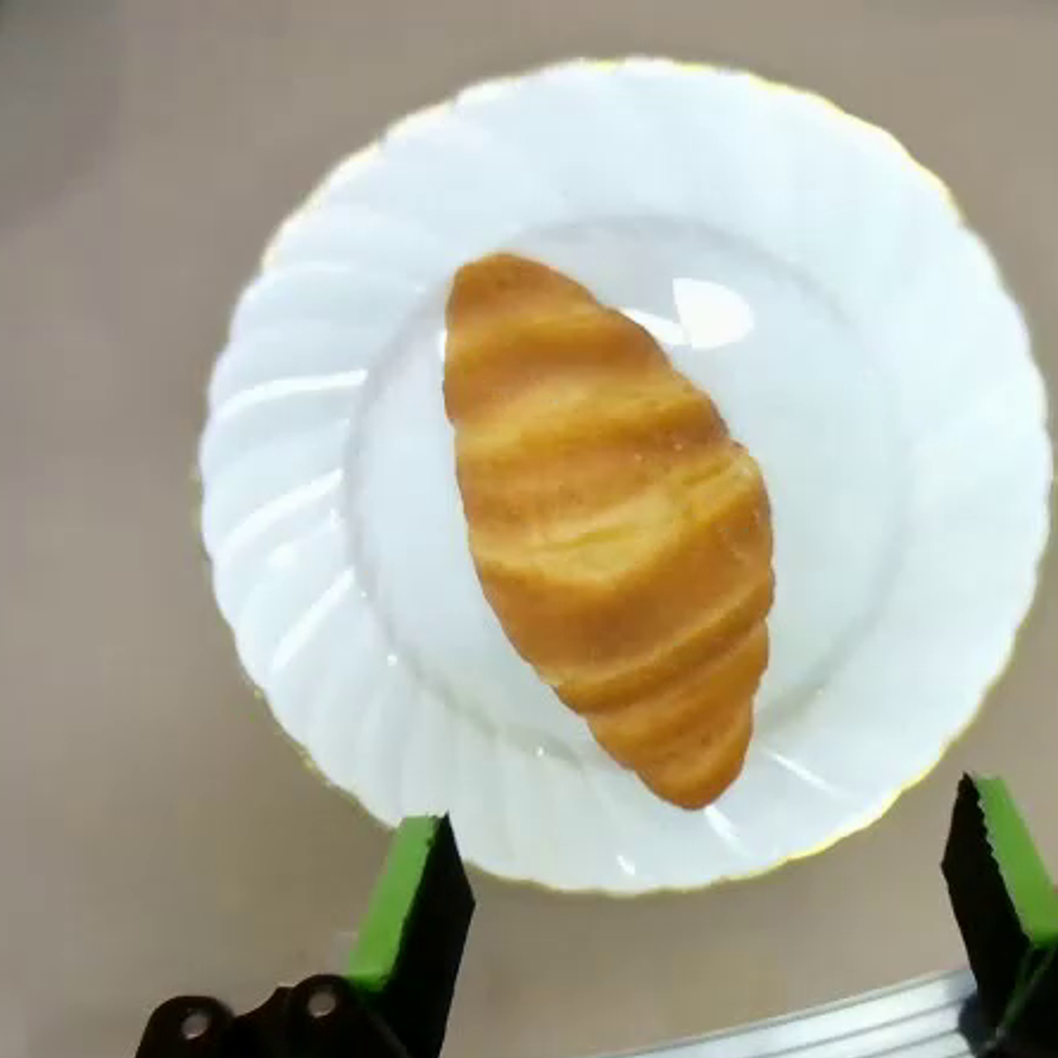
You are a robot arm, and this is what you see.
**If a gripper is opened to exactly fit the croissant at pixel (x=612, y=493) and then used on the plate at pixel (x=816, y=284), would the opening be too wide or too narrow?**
too narrow

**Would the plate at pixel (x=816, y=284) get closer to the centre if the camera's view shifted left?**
no

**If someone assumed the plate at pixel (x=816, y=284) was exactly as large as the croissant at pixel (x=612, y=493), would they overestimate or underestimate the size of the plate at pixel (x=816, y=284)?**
underestimate

